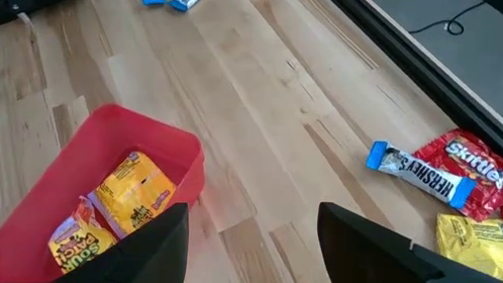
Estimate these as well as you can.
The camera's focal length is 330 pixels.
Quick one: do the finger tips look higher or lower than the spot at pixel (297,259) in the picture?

Higher

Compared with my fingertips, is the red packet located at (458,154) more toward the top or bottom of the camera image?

Top

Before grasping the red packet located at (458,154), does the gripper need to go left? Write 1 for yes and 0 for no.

0

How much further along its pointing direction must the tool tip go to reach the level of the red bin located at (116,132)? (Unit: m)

0.245m

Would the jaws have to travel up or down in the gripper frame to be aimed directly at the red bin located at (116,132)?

Down

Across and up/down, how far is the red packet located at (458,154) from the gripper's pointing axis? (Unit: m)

0.214m right; 0.051m down

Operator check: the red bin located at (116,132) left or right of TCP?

Left

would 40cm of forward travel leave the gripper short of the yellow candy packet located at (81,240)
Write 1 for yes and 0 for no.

0

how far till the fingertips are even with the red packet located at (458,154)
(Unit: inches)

8.0in

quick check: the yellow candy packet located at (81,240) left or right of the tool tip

Left

